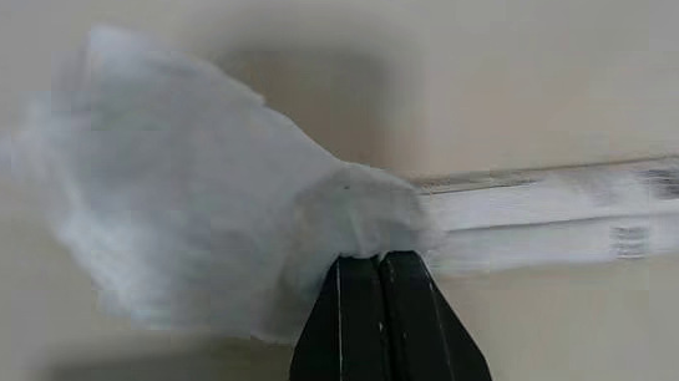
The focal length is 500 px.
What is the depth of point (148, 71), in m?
0.09
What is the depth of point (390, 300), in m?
0.08
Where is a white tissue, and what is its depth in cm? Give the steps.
Pixel: (209, 218)
Opposite edges: (142, 320), (269, 110)
Size in the image = √((269 - 142)² + (320 - 110)²) = 245 px
Actual size ≈ 4.5 cm
Depth = focal length · actual size / size in the image = 500 · 4.5 / 245 = 9.2 cm
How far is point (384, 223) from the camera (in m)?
0.09
